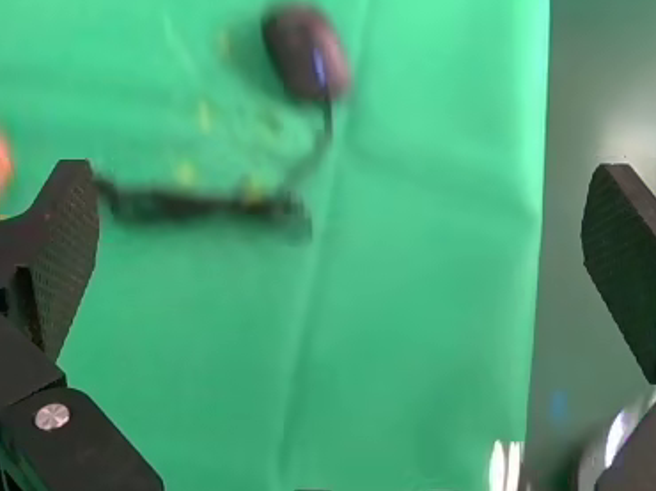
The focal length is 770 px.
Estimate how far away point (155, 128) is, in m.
0.57
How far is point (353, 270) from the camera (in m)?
0.52
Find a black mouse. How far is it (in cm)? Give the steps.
Position in the image: (300, 39)
Opposite edges: (282, 4), (330, 101)
Size in pixels = sqrt((330 - 282)^2 + (101 - 4)^2) = 108 px
True size ≈ 8.5 cm
Distance from the camera = focal length * true size / size in pixels = 770 * 8.5 / 108 = 60.6 cm
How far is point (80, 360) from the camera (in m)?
0.48
